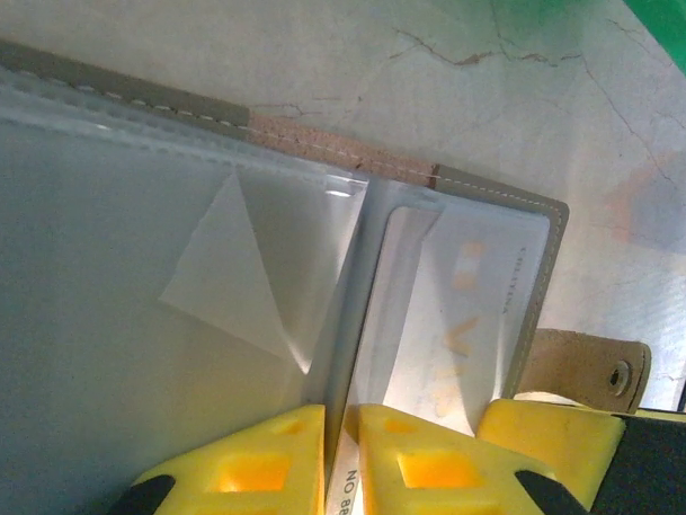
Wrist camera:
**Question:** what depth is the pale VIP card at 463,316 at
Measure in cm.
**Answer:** It's about 10.7 cm away.

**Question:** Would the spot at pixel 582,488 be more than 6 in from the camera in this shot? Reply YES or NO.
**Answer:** NO

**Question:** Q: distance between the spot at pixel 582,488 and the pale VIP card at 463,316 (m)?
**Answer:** That's roughly 0.042 m.

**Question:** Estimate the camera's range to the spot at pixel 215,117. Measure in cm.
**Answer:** I'd estimate 6.9 cm.

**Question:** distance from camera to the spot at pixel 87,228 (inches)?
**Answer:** The camera is 2.4 in from the spot at pixel 87,228.

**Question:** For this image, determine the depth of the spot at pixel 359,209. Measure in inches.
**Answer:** 3.4 in, roughly.

